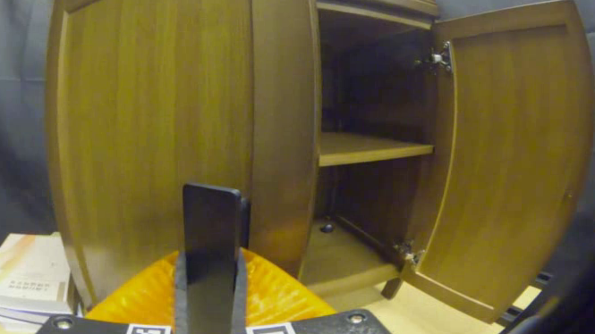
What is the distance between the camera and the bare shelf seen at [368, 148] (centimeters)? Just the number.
46.2

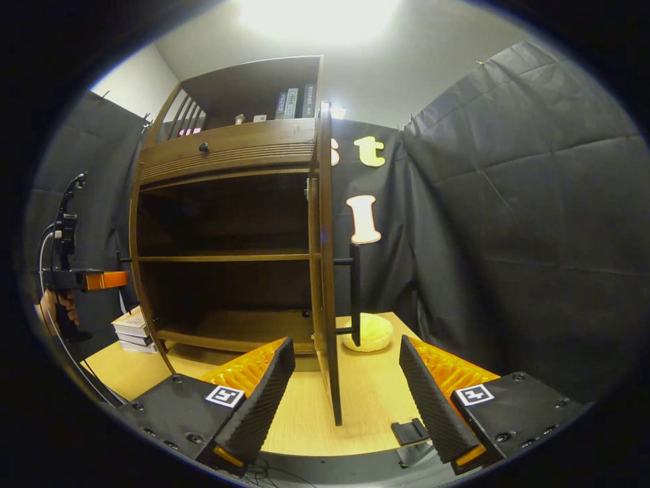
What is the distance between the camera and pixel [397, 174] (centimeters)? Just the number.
131.2

